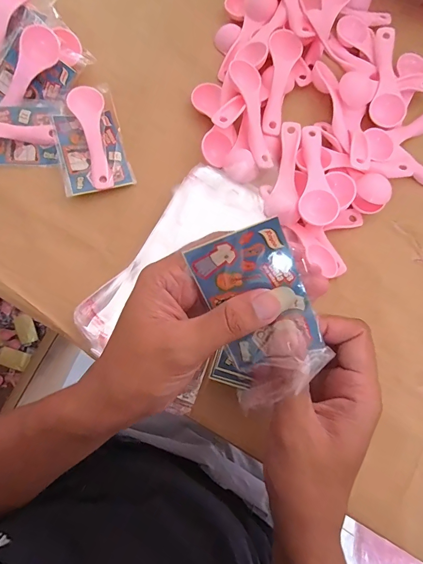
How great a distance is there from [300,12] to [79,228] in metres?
0.324

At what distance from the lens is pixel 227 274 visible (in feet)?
0.670

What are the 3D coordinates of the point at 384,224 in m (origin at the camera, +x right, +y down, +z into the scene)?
(0.175, -0.058, 0.341)

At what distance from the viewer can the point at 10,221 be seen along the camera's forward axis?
32.7 cm

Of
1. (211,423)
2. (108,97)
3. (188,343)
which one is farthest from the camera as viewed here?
(108,97)

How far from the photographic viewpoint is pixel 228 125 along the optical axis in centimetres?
33.4

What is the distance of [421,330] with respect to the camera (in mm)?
324

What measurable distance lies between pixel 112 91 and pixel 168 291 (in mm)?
272

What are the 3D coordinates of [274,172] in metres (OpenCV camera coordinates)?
(0.063, -0.109, 0.335)

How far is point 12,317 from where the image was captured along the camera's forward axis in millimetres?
1132

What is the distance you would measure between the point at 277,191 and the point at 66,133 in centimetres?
22.4

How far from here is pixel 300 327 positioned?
21.1 cm

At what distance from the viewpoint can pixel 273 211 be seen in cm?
32.6

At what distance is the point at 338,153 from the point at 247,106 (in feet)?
0.335

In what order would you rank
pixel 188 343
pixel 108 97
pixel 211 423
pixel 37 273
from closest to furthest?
pixel 188 343 < pixel 211 423 < pixel 37 273 < pixel 108 97

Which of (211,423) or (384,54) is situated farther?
(384,54)

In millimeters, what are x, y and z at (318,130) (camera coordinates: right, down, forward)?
(109, -153, 342)

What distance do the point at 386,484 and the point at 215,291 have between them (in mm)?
245

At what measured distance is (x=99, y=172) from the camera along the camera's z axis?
0.339 m

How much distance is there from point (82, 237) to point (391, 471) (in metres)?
0.357

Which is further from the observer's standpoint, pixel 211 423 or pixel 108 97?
pixel 108 97

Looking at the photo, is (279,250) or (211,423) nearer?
(279,250)

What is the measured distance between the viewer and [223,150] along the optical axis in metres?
0.336
